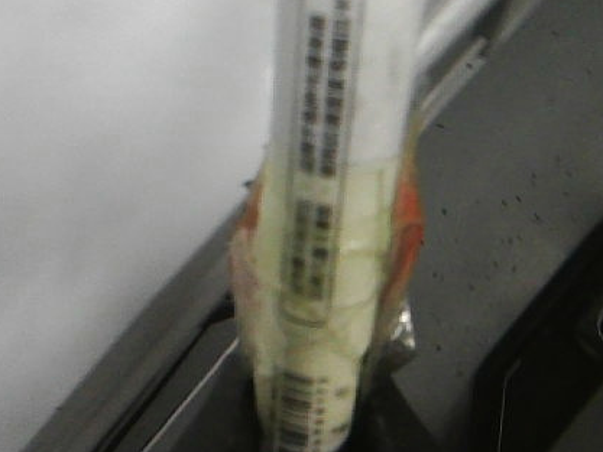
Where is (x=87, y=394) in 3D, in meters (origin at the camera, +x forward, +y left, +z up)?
(0.225, 0.067, -0.053)

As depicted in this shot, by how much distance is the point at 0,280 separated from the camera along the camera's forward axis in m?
0.187

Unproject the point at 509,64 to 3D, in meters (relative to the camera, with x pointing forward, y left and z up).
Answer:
(1.050, -0.308, 0.239)

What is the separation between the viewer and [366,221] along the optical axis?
75mm

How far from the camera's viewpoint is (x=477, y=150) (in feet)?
3.420

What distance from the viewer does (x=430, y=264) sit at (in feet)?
3.402

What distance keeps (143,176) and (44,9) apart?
0.174 ft

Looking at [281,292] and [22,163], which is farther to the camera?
[22,163]

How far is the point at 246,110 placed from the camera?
0.663ft

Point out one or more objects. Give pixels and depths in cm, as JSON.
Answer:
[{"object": "white marker", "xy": [341, 181], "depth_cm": 7.2}]

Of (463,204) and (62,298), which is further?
(463,204)

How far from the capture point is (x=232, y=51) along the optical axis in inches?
7.43

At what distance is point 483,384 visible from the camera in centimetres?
96.6

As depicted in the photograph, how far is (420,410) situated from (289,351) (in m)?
0.986

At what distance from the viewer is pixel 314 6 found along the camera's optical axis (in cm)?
6.4

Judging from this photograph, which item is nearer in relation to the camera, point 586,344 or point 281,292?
point 281,292

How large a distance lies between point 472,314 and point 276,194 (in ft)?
3.243
